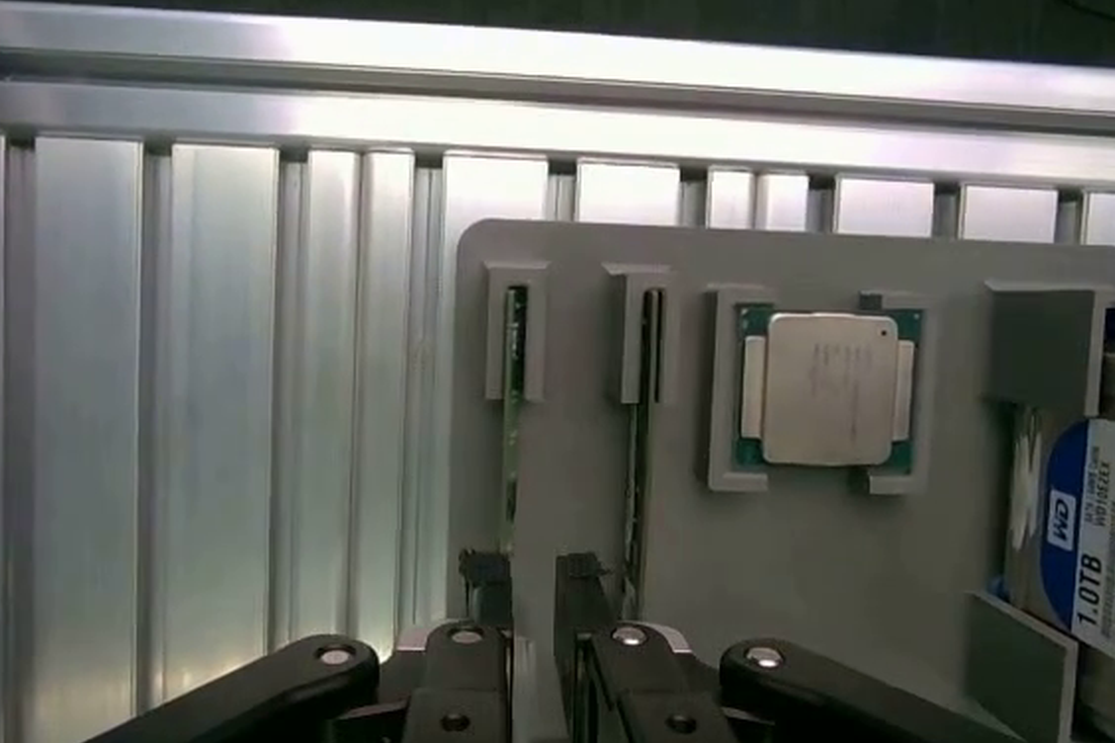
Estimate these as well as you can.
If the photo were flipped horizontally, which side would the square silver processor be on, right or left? Left
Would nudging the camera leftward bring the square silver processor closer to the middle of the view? No
